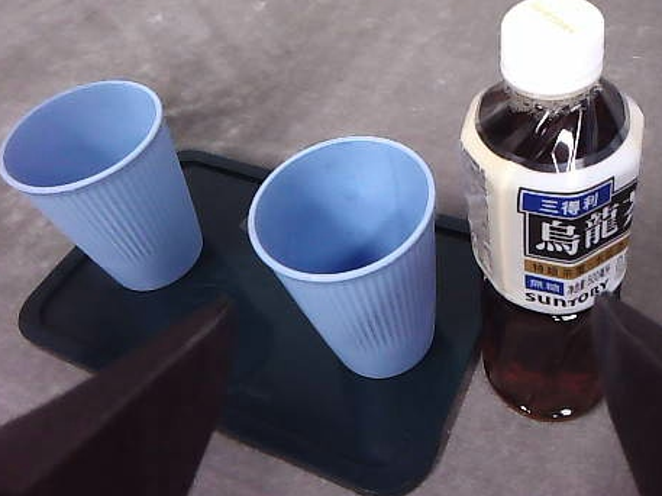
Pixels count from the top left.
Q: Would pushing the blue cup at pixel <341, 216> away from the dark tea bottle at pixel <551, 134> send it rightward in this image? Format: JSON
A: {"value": "no"}
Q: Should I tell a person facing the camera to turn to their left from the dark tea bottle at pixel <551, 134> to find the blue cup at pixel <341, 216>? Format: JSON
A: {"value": "no"}
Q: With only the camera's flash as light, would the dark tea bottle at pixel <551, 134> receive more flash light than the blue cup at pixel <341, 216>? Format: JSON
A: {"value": "yes"}
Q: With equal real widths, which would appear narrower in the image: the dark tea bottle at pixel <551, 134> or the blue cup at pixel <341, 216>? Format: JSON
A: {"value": "the blue cup"}
